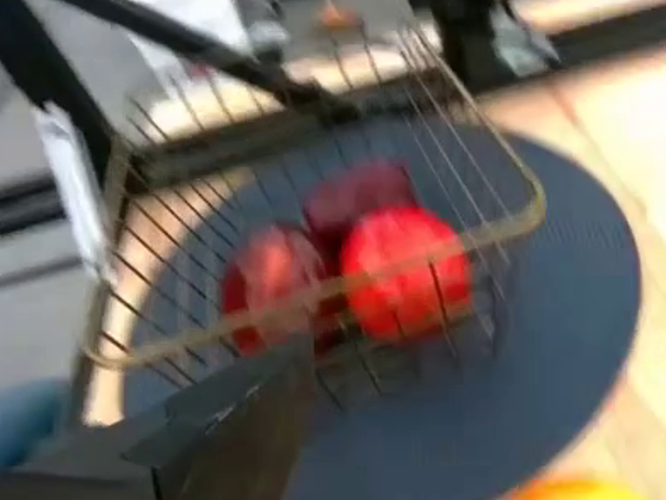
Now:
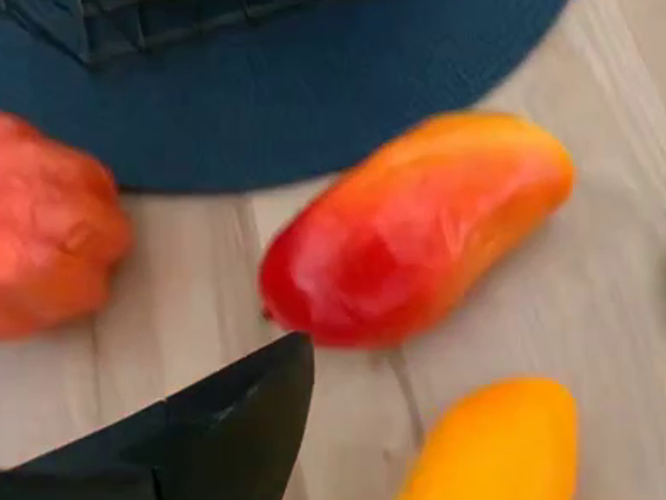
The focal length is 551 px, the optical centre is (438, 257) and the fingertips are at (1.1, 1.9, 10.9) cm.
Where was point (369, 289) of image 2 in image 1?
out of view
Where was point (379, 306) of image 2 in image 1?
out of view
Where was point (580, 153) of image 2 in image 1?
[661, 494]
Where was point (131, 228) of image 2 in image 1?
out of view
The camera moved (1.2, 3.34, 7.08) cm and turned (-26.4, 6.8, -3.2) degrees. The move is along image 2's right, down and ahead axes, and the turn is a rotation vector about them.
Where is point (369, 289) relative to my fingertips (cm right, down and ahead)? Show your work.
Match in image 1: out of view, so can't triangulate
Estimated depth ≈ 17.5 cm
Right of the camera = (x - centre x) * depth / focal length = (369 - 438) * 17.5 / 551 = -2.2 cm
Down from the camera = (y - centre y) * depth / focal length = (289 - 257) * 17.5 / 551 = 1.0 cm
Offset = (right, down, depth) - fingertips = (-2.2, 1.0, 17.5) - (1.1, 1.9, 10.9) = (-3.3, -0.9, 6.6) cm
Between the fingers? no
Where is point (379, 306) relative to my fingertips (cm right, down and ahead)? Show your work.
Match in image 1: out of view, so can't triangulate
Estimated depth ≈ 17.7 cm
Right of the camera = (x - centre x) * depth / focal length = (379 - 438) * 17.7 / 551 = -1.9 cm
Down from the camera = (y - centre y) * depth / focal length = (306 - 257) * 17.7 / 551 = 1.6 cm
Offset = (right, down, depth) - fingertips = (-1.9, 1.6, 17.7) - (1.1, 1.9, 10.9) = (-3.0, -0.3, 6.8) cm
Between the fingers? no
